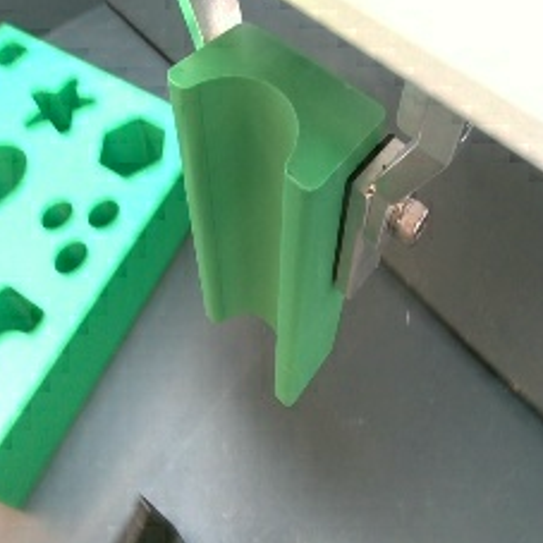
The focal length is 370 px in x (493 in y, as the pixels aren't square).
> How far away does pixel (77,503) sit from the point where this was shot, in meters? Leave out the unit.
0.225
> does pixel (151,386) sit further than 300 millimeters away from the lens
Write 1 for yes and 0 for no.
0
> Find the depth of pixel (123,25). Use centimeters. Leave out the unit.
44.4
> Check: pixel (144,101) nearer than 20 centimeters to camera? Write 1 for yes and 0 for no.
0
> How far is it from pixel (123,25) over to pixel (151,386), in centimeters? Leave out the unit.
34.9
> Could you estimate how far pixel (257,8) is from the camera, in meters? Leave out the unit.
0.349
